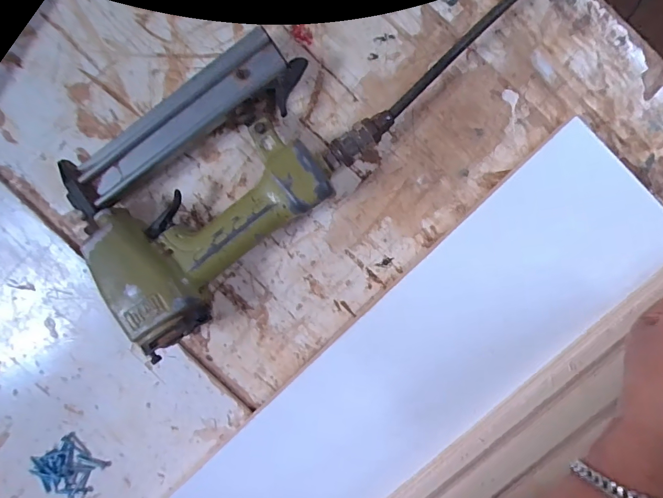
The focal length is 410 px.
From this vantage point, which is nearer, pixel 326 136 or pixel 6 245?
pixel 326 136

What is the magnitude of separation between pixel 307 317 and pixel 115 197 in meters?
0.189

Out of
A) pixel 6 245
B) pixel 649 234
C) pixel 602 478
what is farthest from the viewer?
pixel 6 245

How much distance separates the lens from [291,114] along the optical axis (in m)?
0.332

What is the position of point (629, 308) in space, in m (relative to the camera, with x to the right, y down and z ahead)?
(0.219, 0.044, 0.299)

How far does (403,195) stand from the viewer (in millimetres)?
335

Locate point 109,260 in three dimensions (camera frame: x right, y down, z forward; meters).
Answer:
(-0.167, 0.008, 0.306)

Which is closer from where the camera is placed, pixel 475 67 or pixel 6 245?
pixel 475 67

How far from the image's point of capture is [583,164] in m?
0.301

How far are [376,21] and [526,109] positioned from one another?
5.34 inches

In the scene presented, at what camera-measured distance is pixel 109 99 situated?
34.4 cm

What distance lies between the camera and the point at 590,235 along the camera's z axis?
0.303 m

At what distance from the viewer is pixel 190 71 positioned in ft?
1.097

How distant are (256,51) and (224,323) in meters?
0.227

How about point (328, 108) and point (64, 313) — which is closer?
point (328, 108)

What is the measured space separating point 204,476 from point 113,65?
0.369 m

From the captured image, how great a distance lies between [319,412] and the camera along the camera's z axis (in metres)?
0.355

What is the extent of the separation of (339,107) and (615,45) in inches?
8.35

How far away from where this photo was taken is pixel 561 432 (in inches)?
12.37

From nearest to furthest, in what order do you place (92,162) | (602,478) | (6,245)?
(602,478) < (92,162) < (6,245)

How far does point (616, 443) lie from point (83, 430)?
0.446 meters

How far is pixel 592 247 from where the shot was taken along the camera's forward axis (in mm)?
304

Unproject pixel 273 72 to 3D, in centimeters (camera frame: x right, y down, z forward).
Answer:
(-4.3, -13.0, 29.8)
